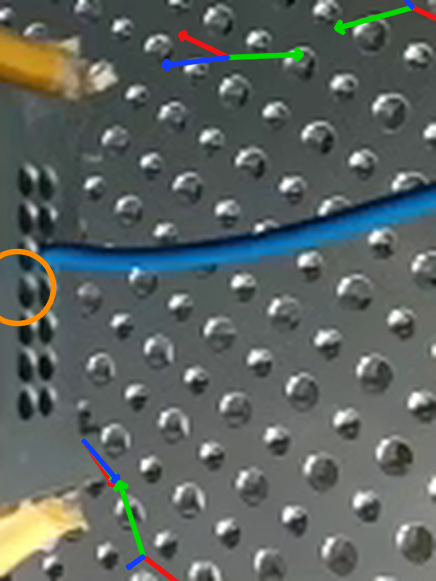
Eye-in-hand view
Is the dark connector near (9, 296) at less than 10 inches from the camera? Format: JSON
{"estimate": true}
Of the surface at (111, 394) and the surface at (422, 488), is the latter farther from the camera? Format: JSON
{"estimate": false}
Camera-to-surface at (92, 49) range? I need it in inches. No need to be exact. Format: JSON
{"estimate_in": 13}
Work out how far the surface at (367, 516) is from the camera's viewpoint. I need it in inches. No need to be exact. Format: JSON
{"estimate_in": 11}
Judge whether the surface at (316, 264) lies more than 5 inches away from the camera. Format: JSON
{"estimate": true}
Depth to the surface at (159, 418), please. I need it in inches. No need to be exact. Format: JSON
{"estimate_in": 13}
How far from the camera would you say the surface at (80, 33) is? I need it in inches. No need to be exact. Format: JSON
{"estimate_in": 13}
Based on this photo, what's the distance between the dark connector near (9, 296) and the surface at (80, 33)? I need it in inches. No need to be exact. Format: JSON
{"estimate_in": 9}
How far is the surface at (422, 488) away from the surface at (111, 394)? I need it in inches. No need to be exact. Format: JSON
{"estimate_in": 4}
